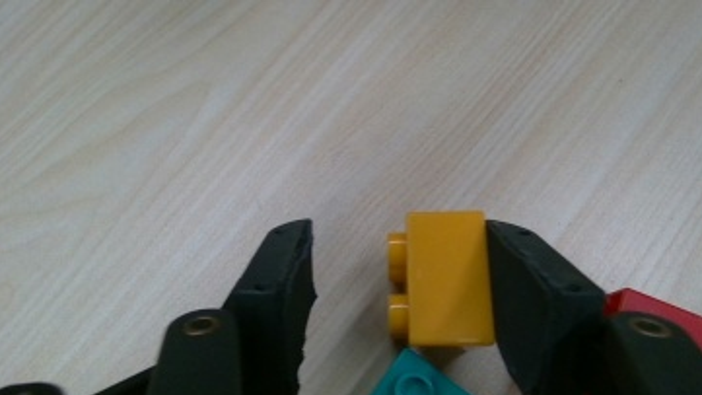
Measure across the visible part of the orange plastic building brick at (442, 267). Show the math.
Real size ≈ 3.0 cm
Edges: (442, 213), (442, 345)
Size in the image = 345 − 213 = 132 px
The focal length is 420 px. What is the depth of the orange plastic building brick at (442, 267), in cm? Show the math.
Depth = focal length × real size ÷ size in the image = 420 × 3.0 ÷ 132 = 9.5 cm
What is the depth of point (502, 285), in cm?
8.7
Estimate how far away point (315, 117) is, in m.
0.150
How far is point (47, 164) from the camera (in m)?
0.151
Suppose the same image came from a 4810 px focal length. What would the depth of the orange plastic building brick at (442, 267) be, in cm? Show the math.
Depth = focal length × real size ÷ size in the image = 4810 × 3.0 ÷ 132 = 109.3 cm
